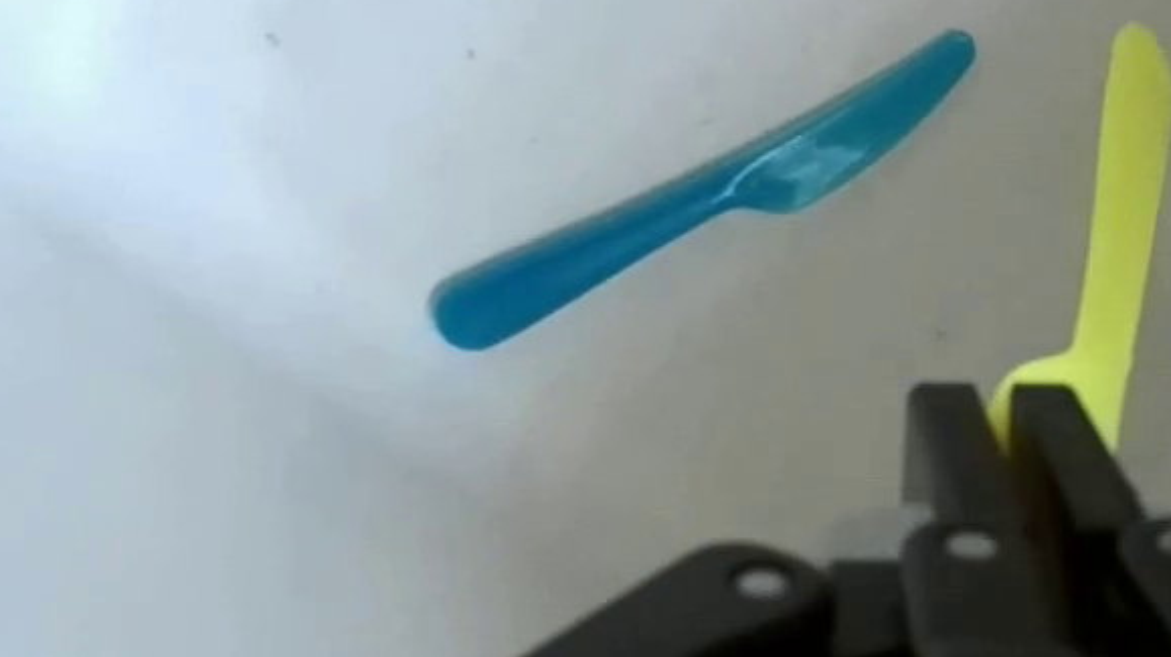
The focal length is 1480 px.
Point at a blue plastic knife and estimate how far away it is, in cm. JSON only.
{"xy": [807, 158], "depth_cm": 42.9}
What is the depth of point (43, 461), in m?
0.332
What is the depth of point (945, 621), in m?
0.116
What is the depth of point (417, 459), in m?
0.438
